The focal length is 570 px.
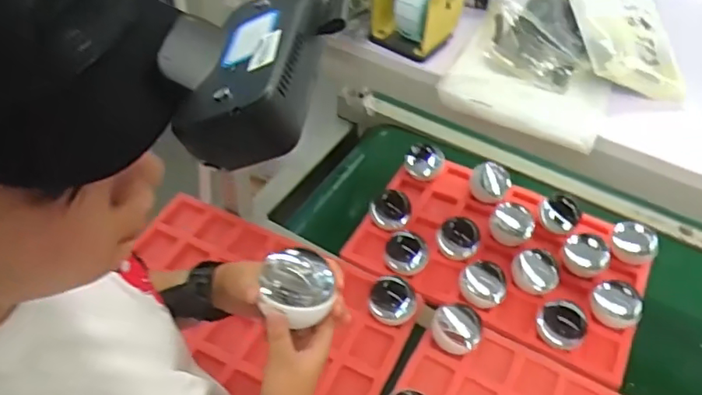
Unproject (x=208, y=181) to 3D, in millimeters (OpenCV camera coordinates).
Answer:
(-257, -29, 1034)

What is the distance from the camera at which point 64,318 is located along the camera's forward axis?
0.40 m

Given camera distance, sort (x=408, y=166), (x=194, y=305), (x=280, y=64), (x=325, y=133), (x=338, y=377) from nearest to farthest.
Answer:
(x=280, y=64) < (x=194, y=305) < (x=338, y=377) < (x=408, y=166) < (x=325, y=133)

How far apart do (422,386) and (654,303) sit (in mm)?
467

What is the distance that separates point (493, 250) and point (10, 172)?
34.24 inches

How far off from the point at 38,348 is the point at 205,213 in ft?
2.10

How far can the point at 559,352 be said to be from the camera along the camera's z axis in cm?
88.6

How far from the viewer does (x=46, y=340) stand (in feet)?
1.22

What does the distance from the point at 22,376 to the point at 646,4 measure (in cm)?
75.3

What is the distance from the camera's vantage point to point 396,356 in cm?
87.3

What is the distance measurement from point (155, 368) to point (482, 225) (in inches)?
28.58

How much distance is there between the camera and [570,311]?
0.89 m

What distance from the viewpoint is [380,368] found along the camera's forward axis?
0.85 meters

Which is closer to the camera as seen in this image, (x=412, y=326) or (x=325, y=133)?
(x=412, y=326)

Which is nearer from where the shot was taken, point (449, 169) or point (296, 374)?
point (296, 374)

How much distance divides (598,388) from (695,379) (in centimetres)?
22.8

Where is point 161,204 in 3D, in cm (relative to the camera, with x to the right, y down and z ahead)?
(-33.3, 1.2, 100.4)

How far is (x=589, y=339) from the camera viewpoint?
0.90 metres

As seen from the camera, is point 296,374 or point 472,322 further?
point 472,322

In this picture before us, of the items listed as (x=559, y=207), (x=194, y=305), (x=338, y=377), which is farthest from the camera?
(x=559, y=207)

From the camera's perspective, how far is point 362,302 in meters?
0.92

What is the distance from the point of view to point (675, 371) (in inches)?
37.44

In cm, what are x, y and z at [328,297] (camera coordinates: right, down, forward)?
(-2.1, 9.4, 53.7)
